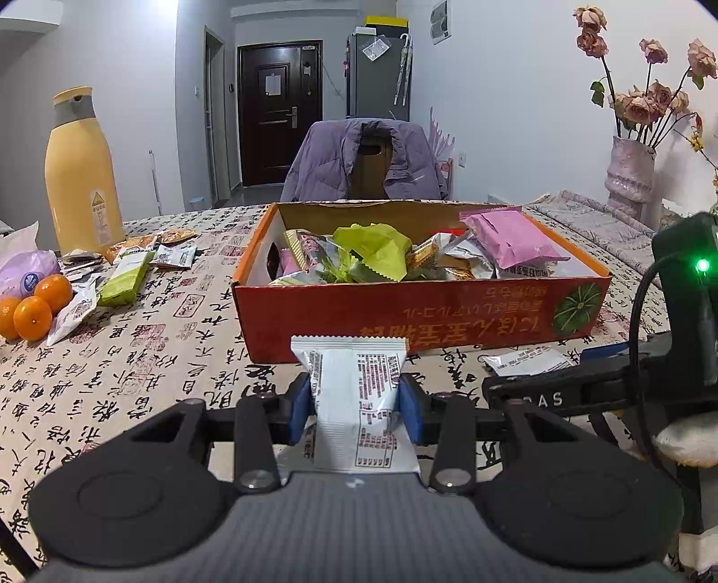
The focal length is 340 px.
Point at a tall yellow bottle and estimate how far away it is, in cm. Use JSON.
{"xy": [95, 207], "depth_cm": 42.6}
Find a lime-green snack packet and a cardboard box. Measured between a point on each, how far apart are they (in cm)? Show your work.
Lime-green snack packet: at (382, 247), depth: about 23.9 cm
Cardboard box: at (487, 312), depth: about 24.8 cm
Offset in the image plane: about 9.6 cm
Depth offset = 24.8 - 23.9 = 0.9 cm
Total distance = sqrt(offset in the image plane^2 + depth offset^2) = sqrt(9.6^2 + 0.9^2) = 9.6 cm
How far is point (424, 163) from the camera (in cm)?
119.5
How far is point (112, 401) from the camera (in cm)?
20.4
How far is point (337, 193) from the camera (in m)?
1.19
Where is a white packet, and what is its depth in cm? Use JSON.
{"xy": [360, 434], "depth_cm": 12.3}
